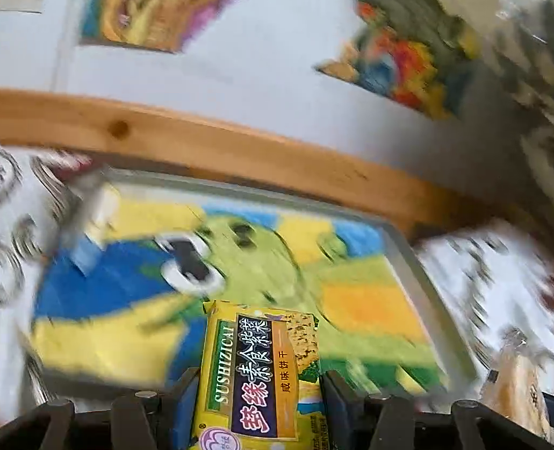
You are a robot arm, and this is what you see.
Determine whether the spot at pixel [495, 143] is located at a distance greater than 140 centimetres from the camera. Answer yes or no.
No.
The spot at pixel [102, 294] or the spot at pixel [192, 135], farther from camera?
spot at pixel [192, 135]
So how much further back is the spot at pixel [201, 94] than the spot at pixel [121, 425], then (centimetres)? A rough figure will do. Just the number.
38
